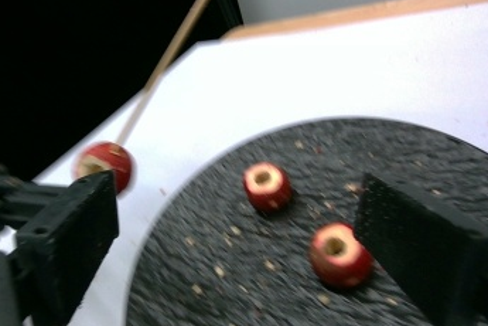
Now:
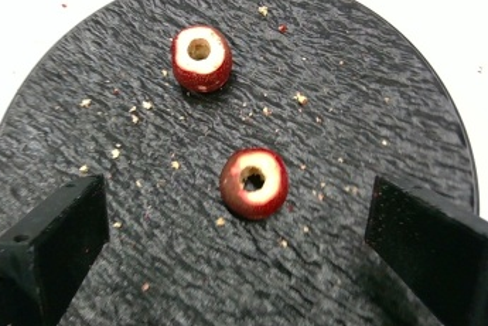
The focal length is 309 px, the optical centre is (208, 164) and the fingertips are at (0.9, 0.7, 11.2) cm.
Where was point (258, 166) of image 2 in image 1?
[335, 235]
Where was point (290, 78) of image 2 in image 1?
[337, 178]
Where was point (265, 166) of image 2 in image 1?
[340, 234]
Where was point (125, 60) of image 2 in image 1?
[212, 208]
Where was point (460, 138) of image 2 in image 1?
out of view
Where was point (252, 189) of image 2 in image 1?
[336, 254]
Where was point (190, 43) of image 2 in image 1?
[254, 175]
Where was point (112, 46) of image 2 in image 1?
[201, 202]
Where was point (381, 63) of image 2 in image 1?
[401, 143]
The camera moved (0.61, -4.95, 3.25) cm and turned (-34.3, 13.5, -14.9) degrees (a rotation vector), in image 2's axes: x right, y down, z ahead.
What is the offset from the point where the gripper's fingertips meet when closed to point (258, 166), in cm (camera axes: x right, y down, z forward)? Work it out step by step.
Same point in image 1: (335, 235)
Lens distortion: small
Corrected for the turn = (335, 235) rotated by (34.3, -13.5, 14.9) degrees = (260, 67)
Shift in y = 67 - 166 = -99 px
Pixels from centre = 67 - 164 = -97 px
Depth = (focal length * move down - pixels from centre * move ahead) / shift = (309 * (-4.95) - (-97) * 3.25) / (-99) = (-1529.55 - (-315.25)) / (-99) = -1214.3 / (-99) = 12.3 cm
Right of the camera = (x - centre x) * depth / focal length = (258 - 208) * 12.3 / 309 = 2.0 cm
Down from the camera = (y - centre y) * depth / focal length = (166 - 164) * 12.3 / 309 = 0.1 cm
From the fingertips = (right, down, depth) - fingertips = (2.0, 0.1, 12.3) - (0.9, 0.7, 11.2) = (1.1, -0.6, 1.1) cm
If I closed now, would that point be between the fingertips? maybe
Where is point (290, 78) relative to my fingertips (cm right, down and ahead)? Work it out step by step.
Same point in image 1: (337, 178)
Lens distortion: small
Corrected for the turn = (337, 178) rotated by (34.3, -13.5, 14.9) degrees = (285, 10)
Shift in y = 10 - 78 = -68 px
Pixels from centre = 10 - 164 = -154 px
Depth = (focal length * move down - pixels from centre * move ahead) / shift = (309 * (-4.95) - (-154) * 3.25) / (-68) = (-1529.55 - (-500.5)) / (-68) = -1029.05 / (-68) = 15.1 cm
Right of the camera = (x - centre x) * depth / focal length = (290 - 208) * 15.1 / 309 = 4.0 cm
Down from the camera = (y - centre y) * depth / focal length = (78 - 164) * 15.1 / 309 = -4.2 cm
From the fingertips = (right, down, depth) - fingertips = (4.0, -4.2, 15.1) - (0.9, 0.7, 11.2) = (3.1, -4.9, 3.9) cm
If I closed now, would that point be between the fingertips? no
